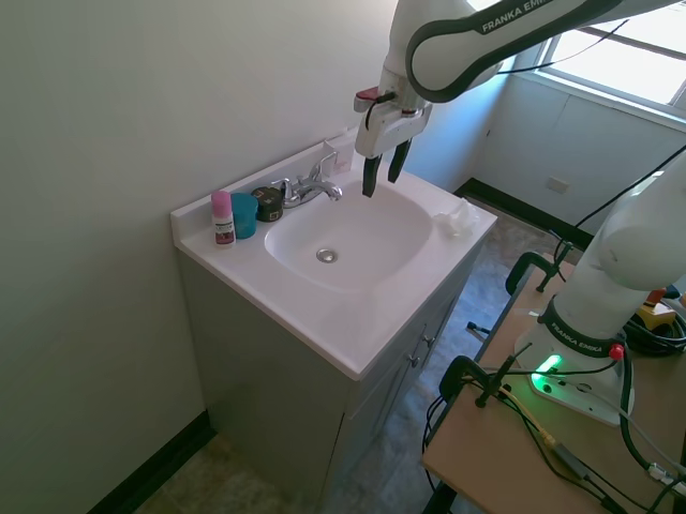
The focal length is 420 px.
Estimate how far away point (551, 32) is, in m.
0.47
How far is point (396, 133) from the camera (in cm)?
72.0
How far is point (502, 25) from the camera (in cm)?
48.9
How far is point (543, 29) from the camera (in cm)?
47.5
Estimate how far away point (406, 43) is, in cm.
62.4
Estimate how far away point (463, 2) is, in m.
0.59
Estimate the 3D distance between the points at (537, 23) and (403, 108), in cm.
25.1
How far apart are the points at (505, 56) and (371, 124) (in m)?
0.22
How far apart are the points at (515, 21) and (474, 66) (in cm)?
6.2
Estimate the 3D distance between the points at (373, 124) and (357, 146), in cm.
4.6
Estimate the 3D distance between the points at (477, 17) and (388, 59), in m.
0.19
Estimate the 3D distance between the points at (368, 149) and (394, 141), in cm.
7.7
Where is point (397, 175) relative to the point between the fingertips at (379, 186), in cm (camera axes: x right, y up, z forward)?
3.5, 2.6, 1.3
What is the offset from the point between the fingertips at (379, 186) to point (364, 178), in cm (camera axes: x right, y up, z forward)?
-3.2, 0.7, -5.3
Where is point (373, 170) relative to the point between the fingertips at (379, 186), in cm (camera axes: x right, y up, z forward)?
-1.8, 1.5, -7.8
